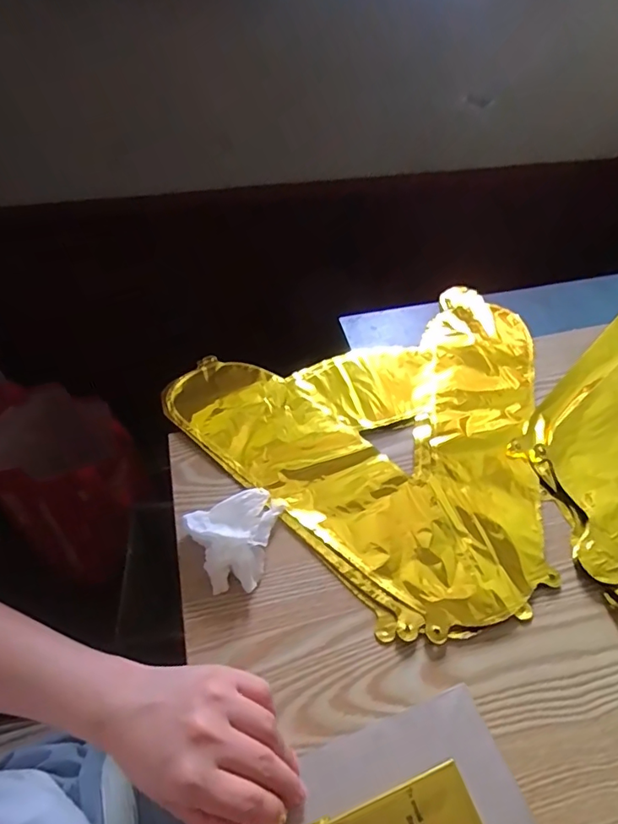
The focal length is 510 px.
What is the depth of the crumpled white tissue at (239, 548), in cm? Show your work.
Endpoints: (247, 488), (247, 594)
Physical size ≈ 8.4 cm
Apparent size = 594 - 488 = 106 px
Depth = focal length · physical size / apparent size = 510 · 8.4 / 106 = 40.4 cm
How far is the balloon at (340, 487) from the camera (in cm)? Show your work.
Endpoints: (179, 428), (526, 324)
Physical size ≈ 36.1 cm
Apparent size = √((526 - 179)² + (428 - 324)²) = 362 px
Depth = focal length · physical size / apparent size = 510 · 36.1 / 362 = 50.9 cm
